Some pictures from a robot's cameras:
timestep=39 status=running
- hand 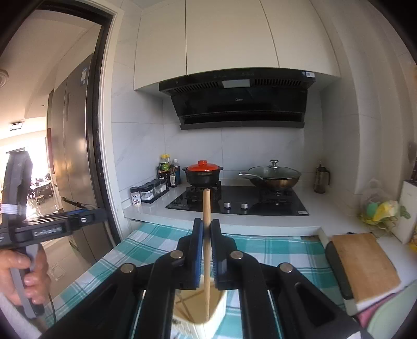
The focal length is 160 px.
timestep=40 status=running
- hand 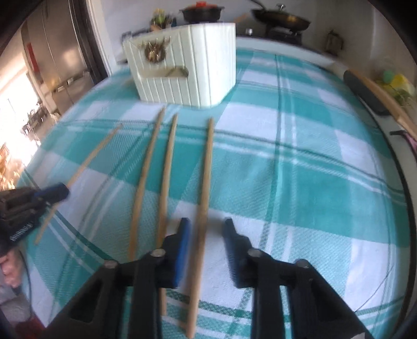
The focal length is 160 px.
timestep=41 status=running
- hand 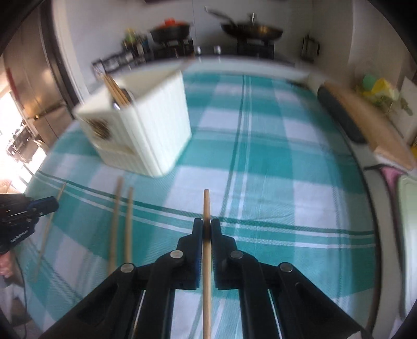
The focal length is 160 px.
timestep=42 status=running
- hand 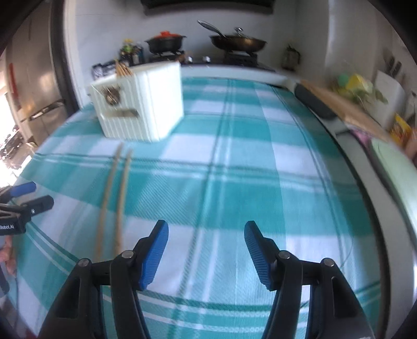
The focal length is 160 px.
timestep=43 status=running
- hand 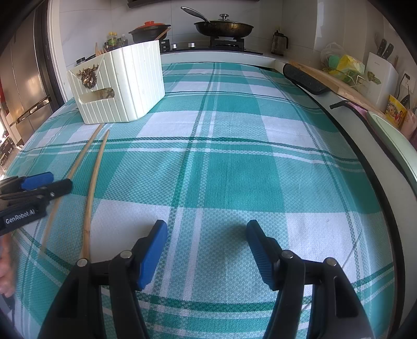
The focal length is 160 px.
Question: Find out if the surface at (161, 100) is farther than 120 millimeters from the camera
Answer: yes

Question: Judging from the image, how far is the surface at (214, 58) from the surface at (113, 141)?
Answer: Roughly 556 millimeters.

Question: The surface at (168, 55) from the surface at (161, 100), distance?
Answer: I'd say 421 millimeters.

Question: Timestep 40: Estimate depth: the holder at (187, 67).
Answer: 169 millimeters from the camera.

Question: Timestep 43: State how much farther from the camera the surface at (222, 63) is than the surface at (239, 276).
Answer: About 401 millimeters.

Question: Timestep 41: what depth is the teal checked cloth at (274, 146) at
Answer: Depth: 264 millimeters.

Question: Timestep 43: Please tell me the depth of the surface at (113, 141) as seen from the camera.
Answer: Around 199 millimeters.

